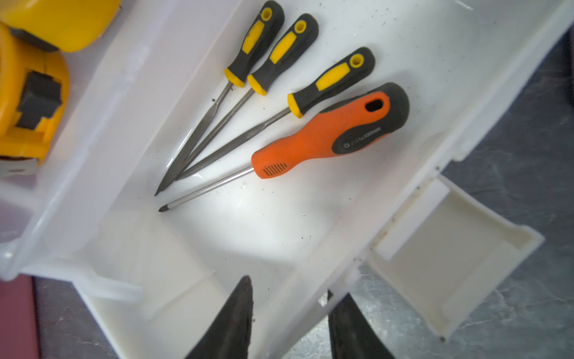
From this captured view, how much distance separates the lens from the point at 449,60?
12.3cm

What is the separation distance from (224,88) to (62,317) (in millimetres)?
273

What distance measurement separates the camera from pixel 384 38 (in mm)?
132

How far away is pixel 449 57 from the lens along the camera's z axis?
12.3 cm

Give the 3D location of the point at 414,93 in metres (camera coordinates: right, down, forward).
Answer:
(0.081, -0.049, 0.128)

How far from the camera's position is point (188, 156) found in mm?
166

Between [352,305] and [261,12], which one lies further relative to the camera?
[261,12]

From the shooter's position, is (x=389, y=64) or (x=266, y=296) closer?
(x=389, y=64)

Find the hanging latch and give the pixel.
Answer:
[450,258]

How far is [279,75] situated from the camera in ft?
0.476

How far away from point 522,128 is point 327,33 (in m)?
0.133

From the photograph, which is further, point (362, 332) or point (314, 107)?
point (314, 107)

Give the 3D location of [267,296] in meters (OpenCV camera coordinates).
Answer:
(-0.014, 0.084, 0.150)

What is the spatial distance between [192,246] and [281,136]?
0.111 meters

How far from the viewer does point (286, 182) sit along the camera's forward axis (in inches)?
5.82

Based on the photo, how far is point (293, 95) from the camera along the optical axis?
0.134 metres

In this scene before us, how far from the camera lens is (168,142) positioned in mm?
163

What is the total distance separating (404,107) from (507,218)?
0.089 m
